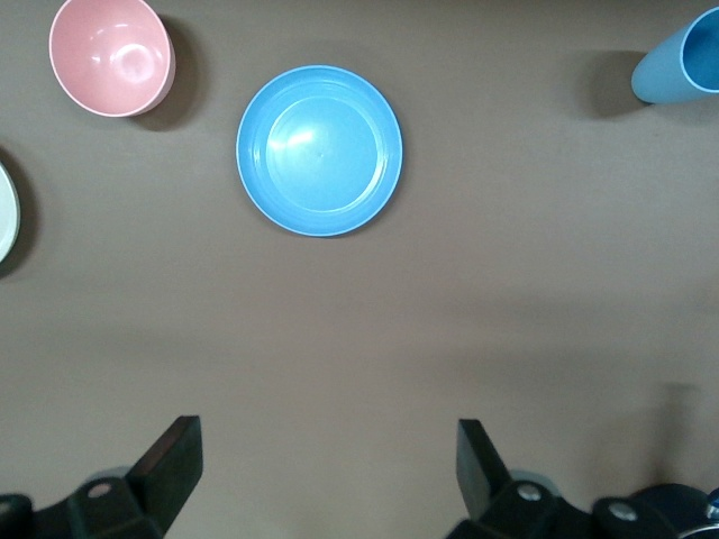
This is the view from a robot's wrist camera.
Lining my fingers up with the blue plate near [318, 137] takes a sideways move of 1.5 inches left.
In end-effector coordinates, the vertical delta from the gripper's pointing axis to the blue plate near [318, 137] is 7.1 inches up.
Along the tool axis, the blue plate near [318, 137] sits beyond the tool tip by 15.4 inches.
